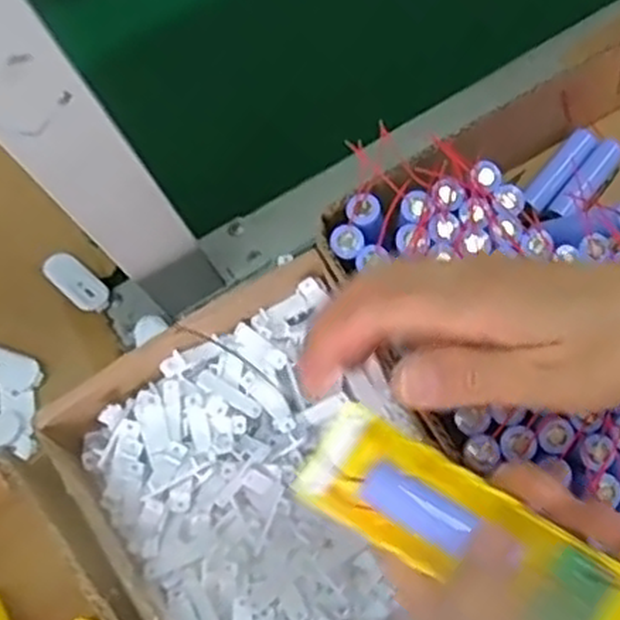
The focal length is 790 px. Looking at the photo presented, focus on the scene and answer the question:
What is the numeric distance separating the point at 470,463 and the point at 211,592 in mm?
142

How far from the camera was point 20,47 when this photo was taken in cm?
30.9

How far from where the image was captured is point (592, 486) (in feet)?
1.184

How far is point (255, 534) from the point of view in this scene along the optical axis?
1.351 ft

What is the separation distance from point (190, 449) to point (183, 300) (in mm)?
106

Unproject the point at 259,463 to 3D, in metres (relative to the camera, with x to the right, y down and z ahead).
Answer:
(-0.023, 0.081, 0.423)

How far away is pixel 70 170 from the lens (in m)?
0.375

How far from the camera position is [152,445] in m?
0.424

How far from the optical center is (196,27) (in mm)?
623

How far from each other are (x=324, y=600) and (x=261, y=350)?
0.133m

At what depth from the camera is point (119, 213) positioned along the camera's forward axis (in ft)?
1.349

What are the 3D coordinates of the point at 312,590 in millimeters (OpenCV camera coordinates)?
(3, 140, 397)

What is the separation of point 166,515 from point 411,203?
0.202m

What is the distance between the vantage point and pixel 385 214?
427mm

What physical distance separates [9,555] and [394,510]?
0.262 metres

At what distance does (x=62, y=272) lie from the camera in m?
0.523

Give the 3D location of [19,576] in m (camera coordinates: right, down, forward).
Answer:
(-0.152, 0.145, 0.465)
